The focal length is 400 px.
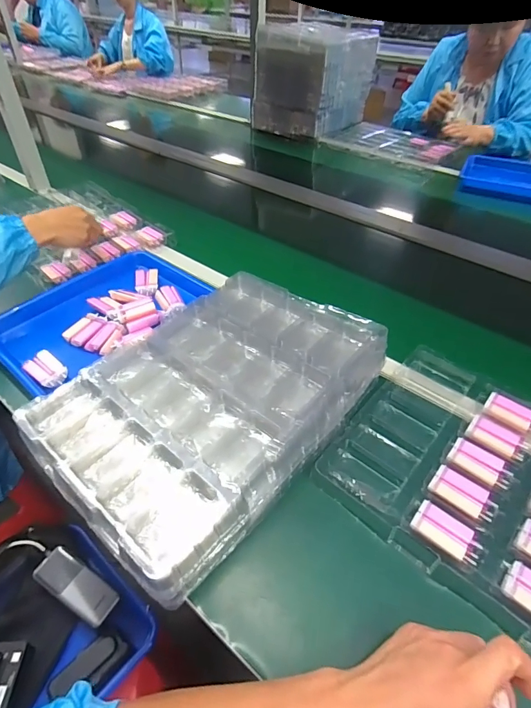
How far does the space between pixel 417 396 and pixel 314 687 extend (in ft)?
1.241

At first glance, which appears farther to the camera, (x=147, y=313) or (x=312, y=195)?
(x=312, y=195)

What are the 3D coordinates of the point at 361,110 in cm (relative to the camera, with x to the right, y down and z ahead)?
(40.5, -102.2, 167.8)

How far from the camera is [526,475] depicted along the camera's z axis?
0.479 metres

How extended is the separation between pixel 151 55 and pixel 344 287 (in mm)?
2123

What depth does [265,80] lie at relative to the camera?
1450 millimetres

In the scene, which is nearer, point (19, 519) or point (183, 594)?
point (183, 594)

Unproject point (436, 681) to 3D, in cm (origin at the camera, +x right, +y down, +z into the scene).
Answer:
(12.3, 23.5, 28.7)

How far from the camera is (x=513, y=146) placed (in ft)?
4.478

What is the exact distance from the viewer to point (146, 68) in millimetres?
2321

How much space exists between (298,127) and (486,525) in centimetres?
149.3

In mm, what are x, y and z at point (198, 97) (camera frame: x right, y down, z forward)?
(-351, -1347, 2101)

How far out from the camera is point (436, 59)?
5.076 feet

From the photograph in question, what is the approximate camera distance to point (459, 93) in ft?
5.033

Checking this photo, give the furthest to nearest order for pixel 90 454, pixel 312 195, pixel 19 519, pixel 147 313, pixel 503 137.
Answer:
1. pixel 312 195
2. pixel 503 137
3. pixel 19 519
4. pixel 147 313
5. pixel 90 454

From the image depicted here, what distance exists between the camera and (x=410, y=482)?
1.545ft

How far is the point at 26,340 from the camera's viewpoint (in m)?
0.691

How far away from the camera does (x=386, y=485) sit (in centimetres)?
48.2

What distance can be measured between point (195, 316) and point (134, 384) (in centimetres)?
15.4

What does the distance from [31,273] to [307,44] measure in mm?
1172

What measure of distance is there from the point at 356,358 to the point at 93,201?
88.2 centimetres

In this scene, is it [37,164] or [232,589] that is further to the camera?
[37,164]

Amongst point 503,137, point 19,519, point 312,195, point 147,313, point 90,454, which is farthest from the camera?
point 312,195
